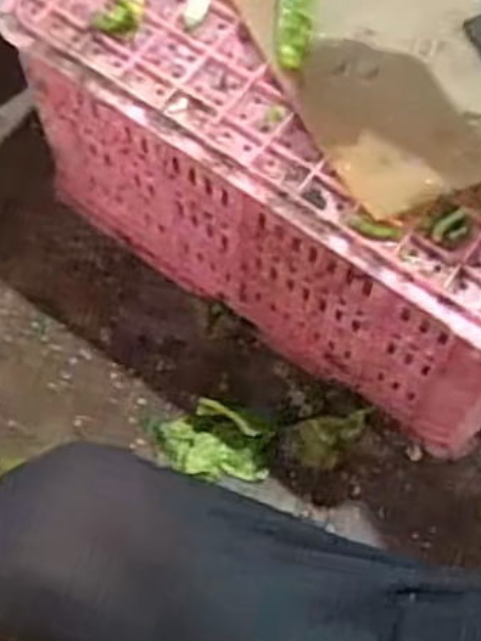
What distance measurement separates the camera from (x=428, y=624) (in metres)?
0.401

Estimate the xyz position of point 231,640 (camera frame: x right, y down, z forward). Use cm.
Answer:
(-0.4, 13.5, 38.3)

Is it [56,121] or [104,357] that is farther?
[104,357]

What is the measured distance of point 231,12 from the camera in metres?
0.764

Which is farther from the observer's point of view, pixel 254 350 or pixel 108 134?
pixel 254 350

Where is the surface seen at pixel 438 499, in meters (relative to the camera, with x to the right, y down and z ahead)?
(0.189, 0.171, 0.871)

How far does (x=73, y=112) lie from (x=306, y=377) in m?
0.335

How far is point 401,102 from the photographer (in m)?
0.705

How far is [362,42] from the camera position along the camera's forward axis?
0.734 m

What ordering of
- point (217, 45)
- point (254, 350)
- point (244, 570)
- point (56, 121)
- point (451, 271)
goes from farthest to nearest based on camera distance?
1. point (254, 350)
2. point (56, 121)
3. point (217, 45)
4. point (451, 271)
5. point (244, 570)

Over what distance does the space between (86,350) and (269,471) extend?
0.223m

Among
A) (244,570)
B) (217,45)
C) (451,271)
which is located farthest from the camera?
(217,45)

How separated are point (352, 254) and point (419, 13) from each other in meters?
0.212

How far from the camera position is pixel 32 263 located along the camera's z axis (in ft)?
3.234

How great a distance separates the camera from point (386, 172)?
68.8 cm

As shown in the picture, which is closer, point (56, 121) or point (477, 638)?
point (477, 638)

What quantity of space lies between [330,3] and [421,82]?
10.7 centimetres

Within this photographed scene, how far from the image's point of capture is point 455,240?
26.38 inches

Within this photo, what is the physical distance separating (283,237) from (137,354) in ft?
0.867

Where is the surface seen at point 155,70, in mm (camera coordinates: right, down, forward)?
(-67, -196, 743)

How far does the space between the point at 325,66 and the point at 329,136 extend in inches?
2.23

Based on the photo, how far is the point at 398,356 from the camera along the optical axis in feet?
2.575

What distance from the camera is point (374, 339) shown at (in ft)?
2.577
